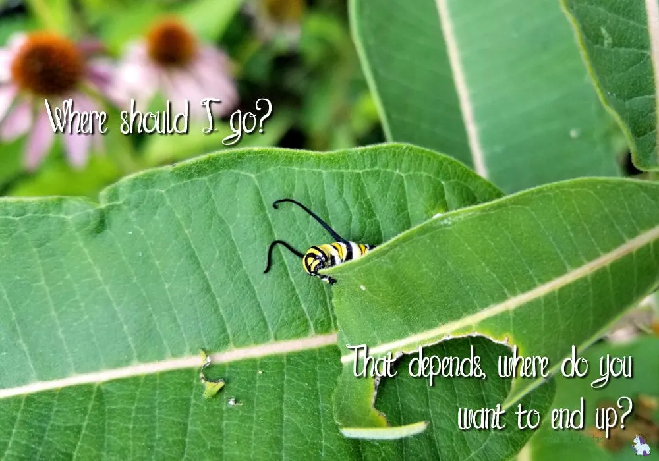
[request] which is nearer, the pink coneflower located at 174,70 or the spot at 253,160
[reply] spot at 253,160
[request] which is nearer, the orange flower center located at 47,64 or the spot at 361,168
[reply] spot at 361,168
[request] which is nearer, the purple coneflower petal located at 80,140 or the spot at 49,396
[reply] spot at 49,396
